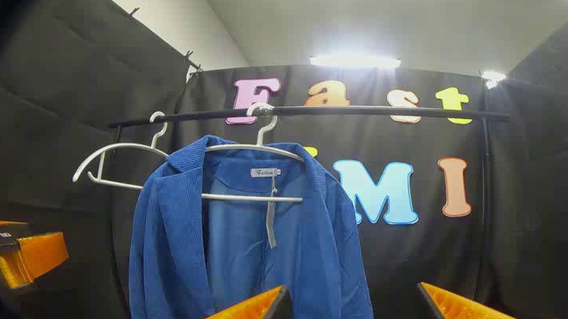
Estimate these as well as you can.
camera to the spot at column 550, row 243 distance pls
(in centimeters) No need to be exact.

46 centimeters

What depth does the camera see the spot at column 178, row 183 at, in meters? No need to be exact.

0.34 meters

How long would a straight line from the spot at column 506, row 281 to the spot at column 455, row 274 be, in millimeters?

242 millimeters

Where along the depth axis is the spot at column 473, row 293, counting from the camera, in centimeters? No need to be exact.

74 centimeters

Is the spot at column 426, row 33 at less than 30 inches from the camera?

No

